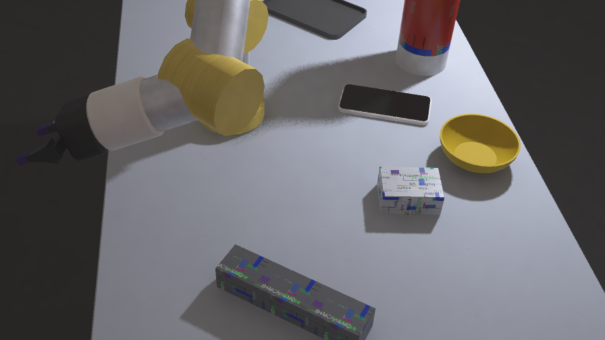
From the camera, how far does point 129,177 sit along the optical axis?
0.991 metres

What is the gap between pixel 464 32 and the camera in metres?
2.521

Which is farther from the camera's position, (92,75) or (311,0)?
(92,75)

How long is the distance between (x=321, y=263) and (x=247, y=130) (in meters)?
0.271

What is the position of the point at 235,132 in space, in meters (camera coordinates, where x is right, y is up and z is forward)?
(-0.073, 0.041, 0.765)

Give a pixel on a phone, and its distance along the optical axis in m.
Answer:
[385,104], 1.118 m

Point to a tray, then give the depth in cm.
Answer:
[319,15], 131.6 cm

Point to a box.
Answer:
(410,191)

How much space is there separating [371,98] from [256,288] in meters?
0.436

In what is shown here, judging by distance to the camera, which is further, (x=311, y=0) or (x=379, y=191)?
(x=311, y=0)

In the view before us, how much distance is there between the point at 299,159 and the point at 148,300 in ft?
1.027

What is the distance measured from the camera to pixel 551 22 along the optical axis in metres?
2.592

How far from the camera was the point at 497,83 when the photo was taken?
2.304 m

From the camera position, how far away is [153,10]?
4.311ft

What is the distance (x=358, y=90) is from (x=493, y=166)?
271 mm

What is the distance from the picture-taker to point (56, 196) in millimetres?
1868

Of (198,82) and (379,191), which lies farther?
(379,191)

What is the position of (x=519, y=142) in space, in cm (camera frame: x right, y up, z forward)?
(31.6, 4.0, 101.9)

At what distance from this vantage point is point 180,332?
81.1 centimetres

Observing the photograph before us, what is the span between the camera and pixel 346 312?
31.26 inches
